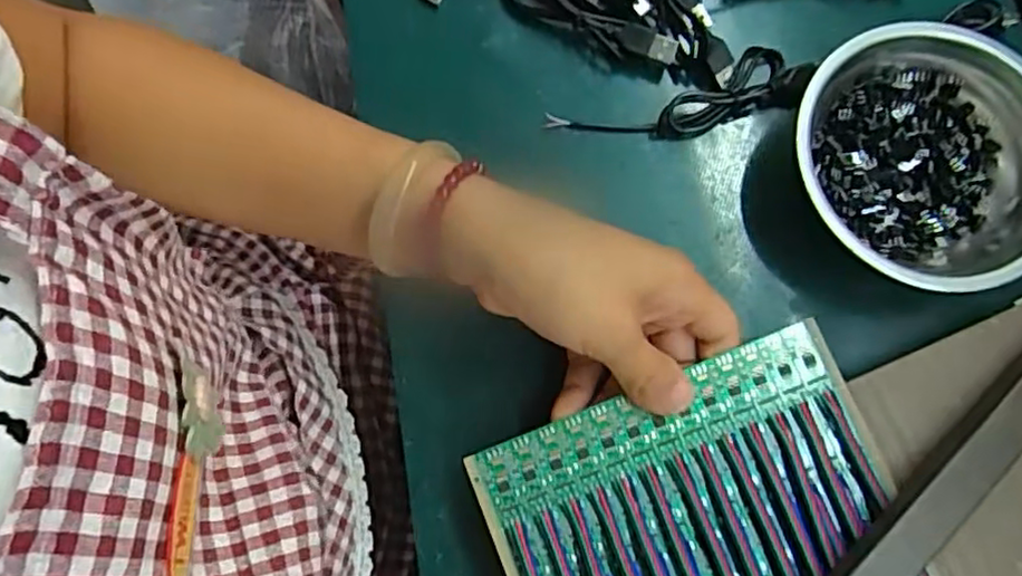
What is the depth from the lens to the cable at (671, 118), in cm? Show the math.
Edge pixels: (545, 126), (815, 63)
Physical span across the view ≈ 14.2 cm
Span in the image = sqrt((815 - 545)^2 + (126 - 63)^2) = 277 px
Focal length ≈ 720 px
Depth = focal length * physical span / span in the image = 720 * 14.2 / 277 = 36.9 cm
